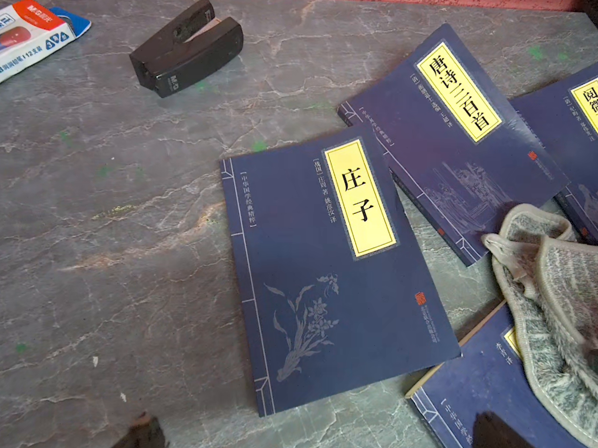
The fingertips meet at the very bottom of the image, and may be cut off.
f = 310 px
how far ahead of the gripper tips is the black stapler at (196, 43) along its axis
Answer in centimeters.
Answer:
27cm
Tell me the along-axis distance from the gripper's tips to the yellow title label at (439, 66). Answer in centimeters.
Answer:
29cm
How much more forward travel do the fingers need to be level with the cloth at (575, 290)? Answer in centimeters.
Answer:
14cm
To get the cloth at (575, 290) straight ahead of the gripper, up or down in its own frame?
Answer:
down
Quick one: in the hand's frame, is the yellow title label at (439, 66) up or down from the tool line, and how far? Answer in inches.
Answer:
up: 4in
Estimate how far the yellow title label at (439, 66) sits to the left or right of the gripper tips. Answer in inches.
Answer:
right: 5in
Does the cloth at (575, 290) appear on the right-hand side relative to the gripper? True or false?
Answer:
true
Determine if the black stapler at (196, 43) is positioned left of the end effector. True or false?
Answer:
true
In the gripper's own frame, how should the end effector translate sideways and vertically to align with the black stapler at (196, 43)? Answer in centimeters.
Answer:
left: 11cm; up: 12cm
